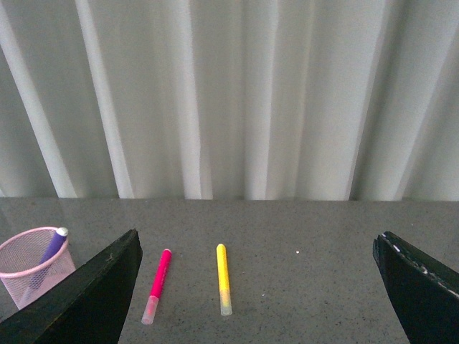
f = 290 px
Q1. How far would the fingers have to move in a straight line to touch the pink pen? In centimetres, please.
A1. 36.7

